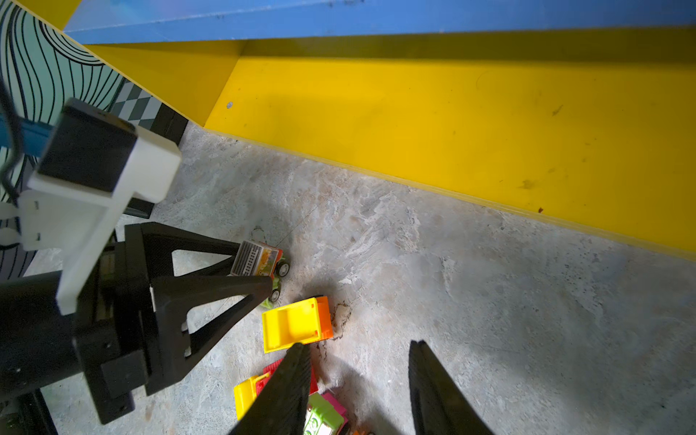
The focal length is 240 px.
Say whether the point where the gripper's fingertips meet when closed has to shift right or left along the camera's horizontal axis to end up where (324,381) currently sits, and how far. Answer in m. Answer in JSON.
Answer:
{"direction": "left", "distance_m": 0.023}

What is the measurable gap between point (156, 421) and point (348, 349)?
0.210 m

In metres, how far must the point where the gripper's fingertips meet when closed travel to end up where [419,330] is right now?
0.089

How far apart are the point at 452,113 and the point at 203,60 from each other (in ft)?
0.990

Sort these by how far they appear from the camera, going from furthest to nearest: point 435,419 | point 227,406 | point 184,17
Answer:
point 227,406, point 184,17, point 435,419

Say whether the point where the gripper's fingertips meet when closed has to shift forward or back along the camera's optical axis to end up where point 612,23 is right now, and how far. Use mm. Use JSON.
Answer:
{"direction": "back", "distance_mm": 42}

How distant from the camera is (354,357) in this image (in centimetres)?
17.9

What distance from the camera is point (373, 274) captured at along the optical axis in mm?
191

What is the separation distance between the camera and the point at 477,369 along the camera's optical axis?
0.151 meters

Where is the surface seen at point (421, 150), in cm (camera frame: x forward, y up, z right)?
(19.3, 4.7, 5.4)

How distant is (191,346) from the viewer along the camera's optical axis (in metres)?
0.162

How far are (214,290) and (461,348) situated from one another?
0.163 metres

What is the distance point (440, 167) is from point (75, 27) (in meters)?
0.312

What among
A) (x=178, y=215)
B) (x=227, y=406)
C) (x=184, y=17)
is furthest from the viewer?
(x=178, y=215)

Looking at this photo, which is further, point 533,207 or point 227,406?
point 227,406

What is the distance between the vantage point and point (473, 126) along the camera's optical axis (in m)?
0.181

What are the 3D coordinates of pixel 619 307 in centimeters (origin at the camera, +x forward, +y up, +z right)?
(13.4, -4.8, 14.7)

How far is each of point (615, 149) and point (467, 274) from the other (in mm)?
110

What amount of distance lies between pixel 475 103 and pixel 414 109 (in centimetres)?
4.6

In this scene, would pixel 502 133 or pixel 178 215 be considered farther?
pixel 178 215

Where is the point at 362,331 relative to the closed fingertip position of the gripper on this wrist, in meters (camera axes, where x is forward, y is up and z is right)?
(0.087, -0.030, 0.006)

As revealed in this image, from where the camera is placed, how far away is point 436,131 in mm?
192

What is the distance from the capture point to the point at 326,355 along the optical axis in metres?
0.188

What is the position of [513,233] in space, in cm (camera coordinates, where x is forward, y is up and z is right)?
(16.3, -1.2, 10.6)

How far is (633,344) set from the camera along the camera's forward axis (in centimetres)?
12.9

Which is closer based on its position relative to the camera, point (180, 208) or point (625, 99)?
point (625, 99)

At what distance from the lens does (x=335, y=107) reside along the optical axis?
0.241 metres
